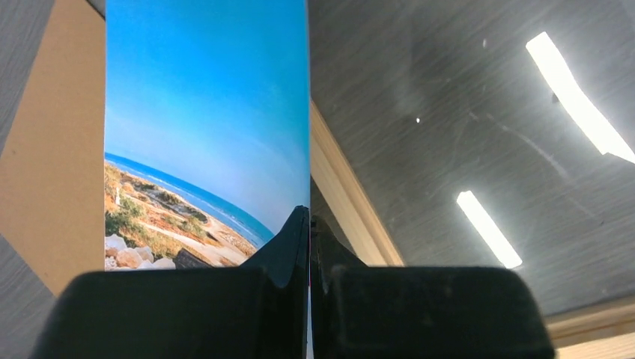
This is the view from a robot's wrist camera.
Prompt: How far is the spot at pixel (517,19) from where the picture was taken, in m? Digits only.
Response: 0.169

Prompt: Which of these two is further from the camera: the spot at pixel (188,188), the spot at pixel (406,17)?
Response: spot at pixel (188,188)

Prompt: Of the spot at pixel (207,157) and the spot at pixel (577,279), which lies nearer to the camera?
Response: spot at pixel (577,279)

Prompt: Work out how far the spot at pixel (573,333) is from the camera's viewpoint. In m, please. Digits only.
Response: 0.190

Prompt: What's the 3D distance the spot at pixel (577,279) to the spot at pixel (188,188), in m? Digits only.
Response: 0.266

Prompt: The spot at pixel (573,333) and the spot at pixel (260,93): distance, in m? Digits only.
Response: 0.242

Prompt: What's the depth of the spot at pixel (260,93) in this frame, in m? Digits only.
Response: 0.213

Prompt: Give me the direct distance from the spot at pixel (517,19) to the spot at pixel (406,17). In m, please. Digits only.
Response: 0.058

